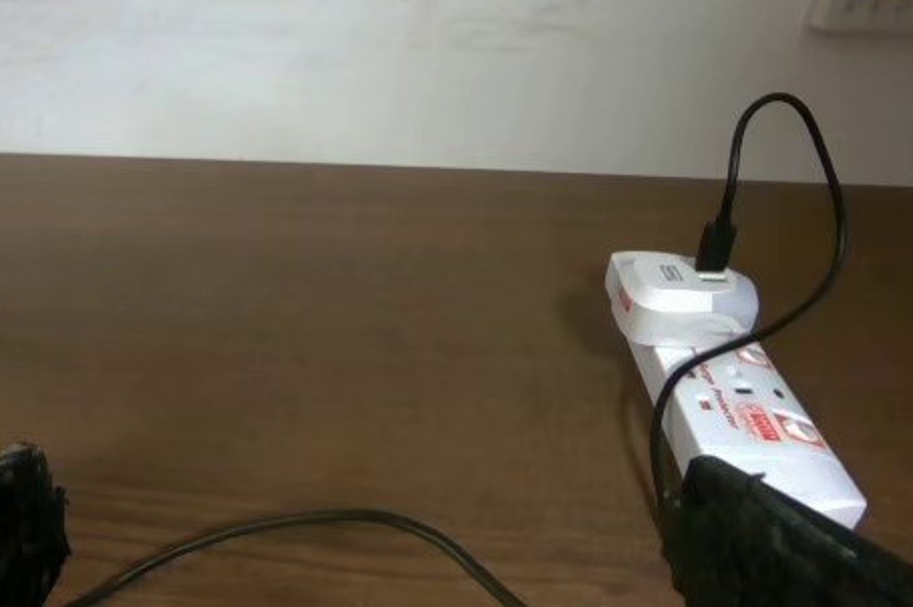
1. left or right to line up w/ the white plug block seen at (735, 419)? Tell me briefly.
Hmm, right.
